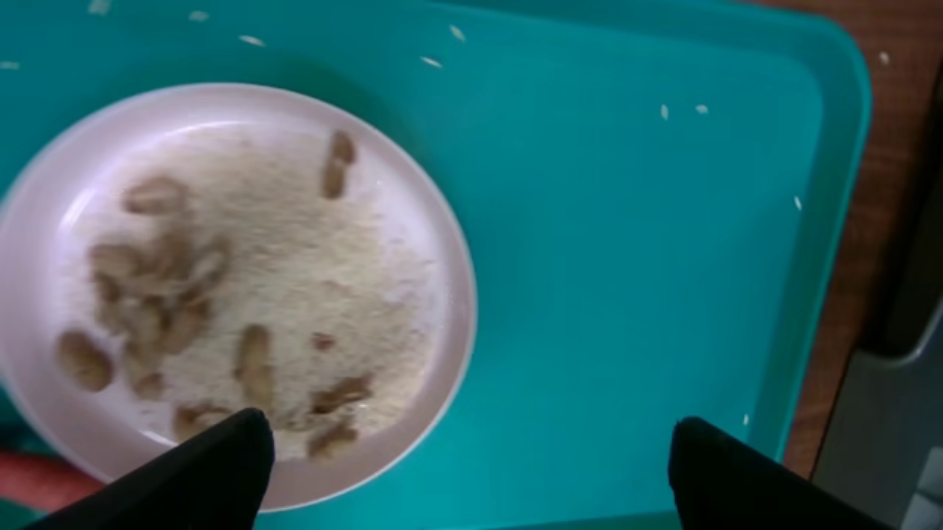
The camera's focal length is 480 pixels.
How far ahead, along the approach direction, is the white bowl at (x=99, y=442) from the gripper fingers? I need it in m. 0.075 m.
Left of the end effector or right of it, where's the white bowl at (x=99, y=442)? Left.
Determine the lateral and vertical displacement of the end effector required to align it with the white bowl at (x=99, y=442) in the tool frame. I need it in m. Left by 0.156 m / down by 0.082 m.
